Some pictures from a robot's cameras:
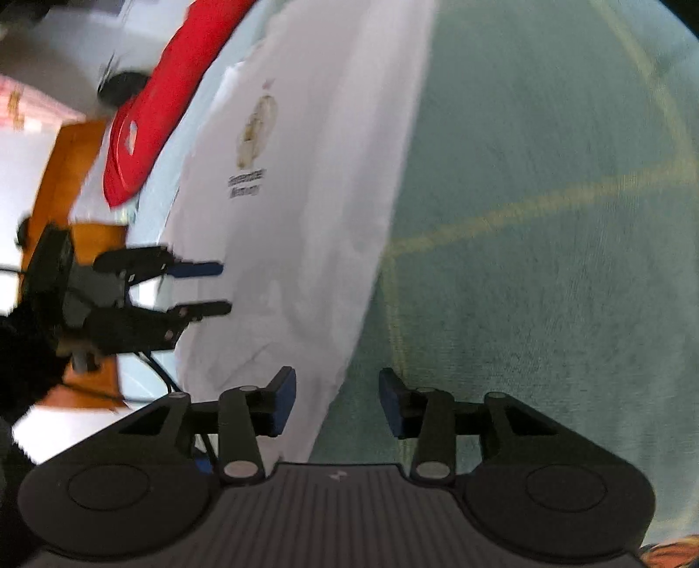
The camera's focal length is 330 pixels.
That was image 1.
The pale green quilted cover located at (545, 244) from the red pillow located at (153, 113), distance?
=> They're about 100.7 centimetres apart.
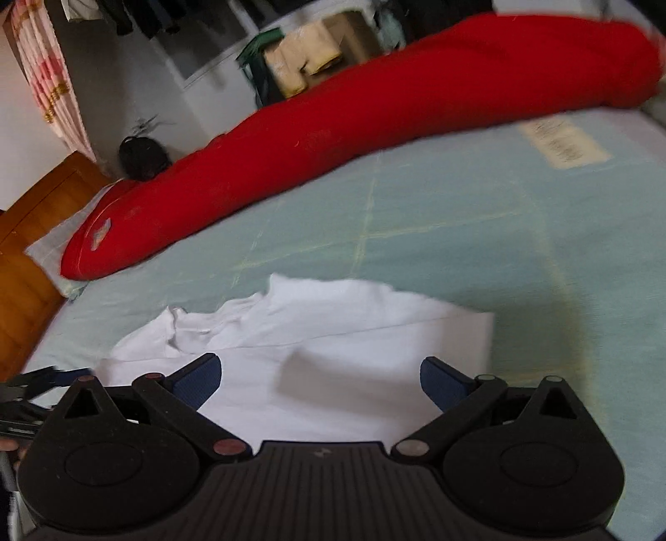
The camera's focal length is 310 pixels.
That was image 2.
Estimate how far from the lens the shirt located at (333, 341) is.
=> The camera is 19.7 centimetres from the shirt located at (333, 341).
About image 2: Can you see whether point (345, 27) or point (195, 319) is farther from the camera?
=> Point (345, 27) lies farther out.
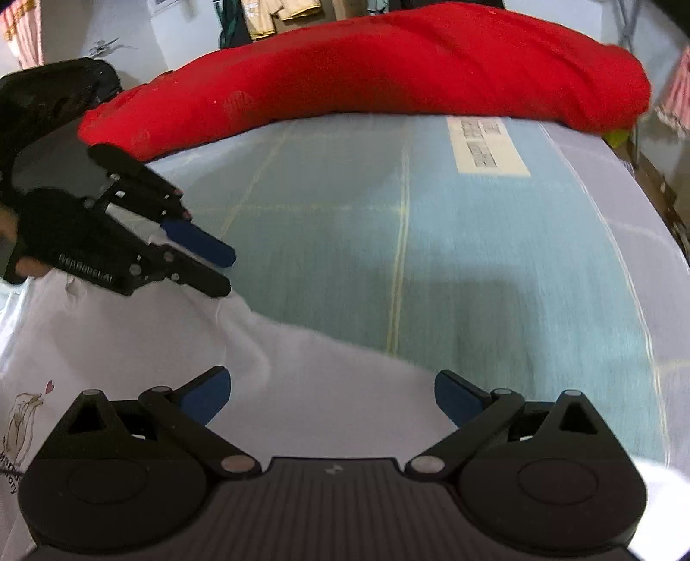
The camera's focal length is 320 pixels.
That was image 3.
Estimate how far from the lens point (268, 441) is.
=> Close to 16.5 centimetres.
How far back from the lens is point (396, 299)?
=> It's roughly 21.3 centimetres from the lens.
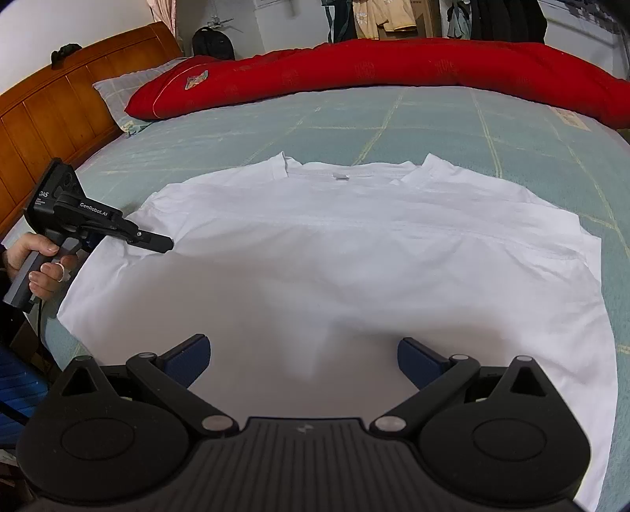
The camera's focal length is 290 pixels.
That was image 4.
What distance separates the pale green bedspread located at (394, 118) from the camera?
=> That's 41.3 centimetres.
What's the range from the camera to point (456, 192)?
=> About 23.1 centimetres.
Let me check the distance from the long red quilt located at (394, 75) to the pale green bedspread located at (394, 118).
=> ~27.8 centimetres
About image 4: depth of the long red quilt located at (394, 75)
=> Approximately 56.5 centimetres.
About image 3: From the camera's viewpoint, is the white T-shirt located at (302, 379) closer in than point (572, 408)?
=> nope
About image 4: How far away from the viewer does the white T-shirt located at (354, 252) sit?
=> The camera is 20.8 centimetres from the white T-shirt located at (354, 252).
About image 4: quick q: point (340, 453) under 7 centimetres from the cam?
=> yep
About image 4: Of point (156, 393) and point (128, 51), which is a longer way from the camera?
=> Farther: point (128, 51)
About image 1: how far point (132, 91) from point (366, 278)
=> ~204.8 centimetres
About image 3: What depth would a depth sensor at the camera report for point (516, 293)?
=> That's 19.8 centimetres.
